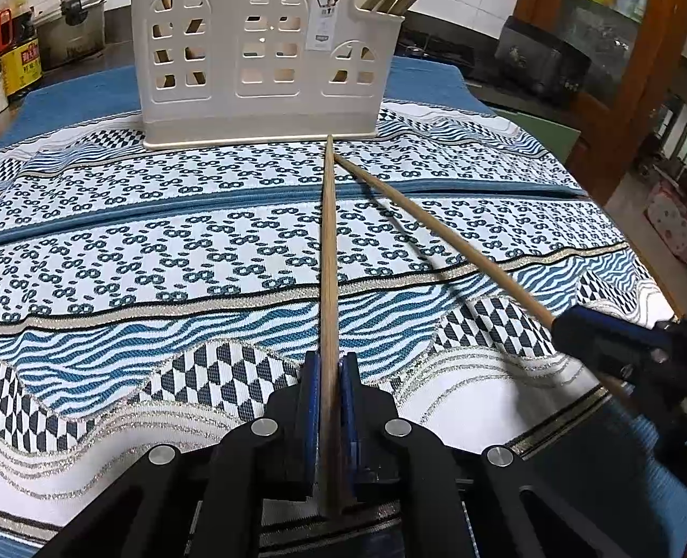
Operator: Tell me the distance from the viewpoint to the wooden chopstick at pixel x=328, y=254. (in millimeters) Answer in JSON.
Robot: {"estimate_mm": 160}
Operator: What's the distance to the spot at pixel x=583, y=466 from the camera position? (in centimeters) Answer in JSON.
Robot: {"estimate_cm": 11.3}
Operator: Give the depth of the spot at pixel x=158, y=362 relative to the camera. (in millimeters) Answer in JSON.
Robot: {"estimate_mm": 116}
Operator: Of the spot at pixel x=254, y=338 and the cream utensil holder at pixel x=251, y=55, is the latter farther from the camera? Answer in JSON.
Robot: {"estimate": true}
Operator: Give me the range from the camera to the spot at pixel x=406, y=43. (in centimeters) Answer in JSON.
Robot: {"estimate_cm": 77.1}
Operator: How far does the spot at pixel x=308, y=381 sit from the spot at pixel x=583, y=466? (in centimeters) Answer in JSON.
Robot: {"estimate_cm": 14.5}
